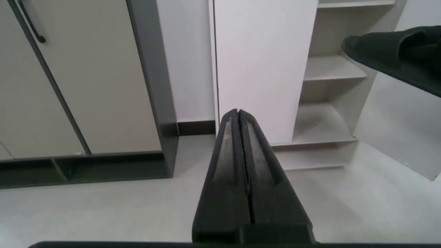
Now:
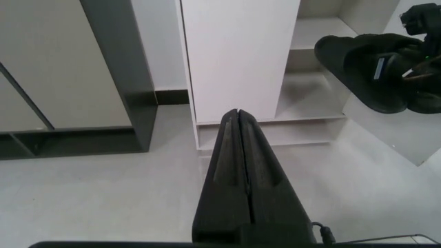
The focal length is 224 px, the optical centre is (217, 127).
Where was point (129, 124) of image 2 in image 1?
[159, 148]
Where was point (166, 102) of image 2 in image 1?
[187, 133]
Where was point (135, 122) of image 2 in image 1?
[163, 147]
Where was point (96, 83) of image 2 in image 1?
[136, 111]
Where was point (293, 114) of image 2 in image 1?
[308, 138]
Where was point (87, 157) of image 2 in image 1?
[115, 182]
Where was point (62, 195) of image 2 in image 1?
[92, 218]
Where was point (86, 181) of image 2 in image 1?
[115, 205]
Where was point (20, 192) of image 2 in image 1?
[52, 216]
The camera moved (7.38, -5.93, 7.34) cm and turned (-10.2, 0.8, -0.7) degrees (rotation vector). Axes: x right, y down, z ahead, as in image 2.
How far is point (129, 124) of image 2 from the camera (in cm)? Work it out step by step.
Match in image 1: (159, 148)
Lens distortion: small
Corrected for the turn = (159, 148) rotated by (10.2, -0.8, 0.7) degrees = (156, 107)
Disparity in x = 156 - 129 = 27 px
Pixels from centre = 156 - 217 = -61 px
Depth = (focal length * move right - pixels from centre * move ahead) / disparity = (224 * 7.38 - (-61) * 7.34) / 27 = (1653.12 - (-447.74)) / 27 = 2100.86 / 27 = 77.8 cm
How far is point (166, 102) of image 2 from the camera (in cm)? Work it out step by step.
Match in image 1: (187, 133)
Lens distortion: small
Corrected for the turn = (187, 133) rotated by (10.2, -0.8, 0.7) degrees = (184, 92)
Disparity in x = 184 - 166 = 18 px
Pixels from centre = 184 - 217 = -33 px
Depth = (focal length * move right - pixels from centre * move ahead) / disparity = (224 * 7.38 - (-33) * 7.34) / 18 = (1653.12 - (-242.22)) / 18 = 1895.34 / 18 = 105.3 cm
